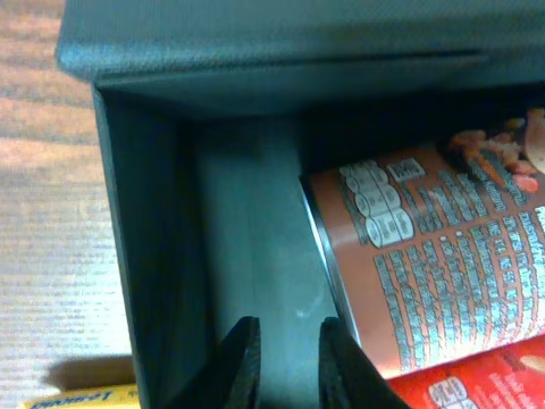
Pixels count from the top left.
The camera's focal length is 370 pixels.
- please estimate depth for the surface at (x=162, y=216)
Use centimetres. Use a full sentence.
- As far as I can tell, the surface at (x=162, y=216) is 10.4cm from the camera.
- What's the distance from my viewpoint to the surface at (x=354, y=285) in centimetres? Use a full sentence.
- The estimated depth of the surface at (x=354, y=285) from the camera is 8.7cm.
- farther from camera: the surface at (x=488, y=24) than the surface at (x=217, y=274)?
- Nope.
